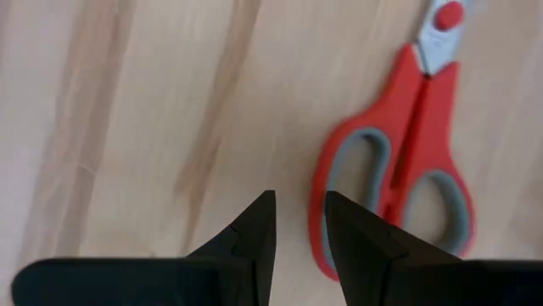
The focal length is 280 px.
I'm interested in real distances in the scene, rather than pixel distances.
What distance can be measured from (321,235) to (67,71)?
127 millimetres

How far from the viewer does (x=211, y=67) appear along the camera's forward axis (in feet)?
0.376

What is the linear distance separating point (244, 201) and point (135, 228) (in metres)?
0.051

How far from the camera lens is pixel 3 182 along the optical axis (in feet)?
0.389

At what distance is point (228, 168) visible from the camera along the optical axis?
0.121 metres

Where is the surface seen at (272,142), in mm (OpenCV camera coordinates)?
(0, -5, 120)

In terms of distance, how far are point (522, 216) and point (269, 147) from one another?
0.410ft

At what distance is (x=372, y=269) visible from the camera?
65mm

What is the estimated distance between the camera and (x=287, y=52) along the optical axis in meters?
0.115

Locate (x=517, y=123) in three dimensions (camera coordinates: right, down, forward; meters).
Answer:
(0.111, -0.014, 0.123)

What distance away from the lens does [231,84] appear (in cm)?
11.6

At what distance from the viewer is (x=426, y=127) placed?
0.113 metres

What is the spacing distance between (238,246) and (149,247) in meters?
0.082

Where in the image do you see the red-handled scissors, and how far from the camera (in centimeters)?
[399,170], 11.7 centimeters

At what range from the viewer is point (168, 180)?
12.1cm
